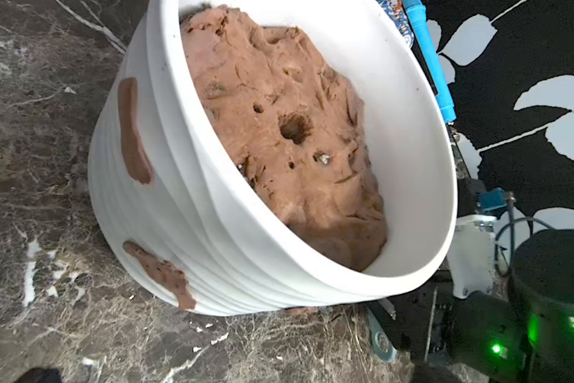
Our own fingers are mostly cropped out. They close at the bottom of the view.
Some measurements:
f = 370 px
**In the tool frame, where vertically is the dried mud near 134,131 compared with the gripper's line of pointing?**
Up by 3.2 centimetres

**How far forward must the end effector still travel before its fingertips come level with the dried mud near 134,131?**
8.6 centimetres

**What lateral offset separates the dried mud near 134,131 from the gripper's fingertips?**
Left by 4.3 centimetres

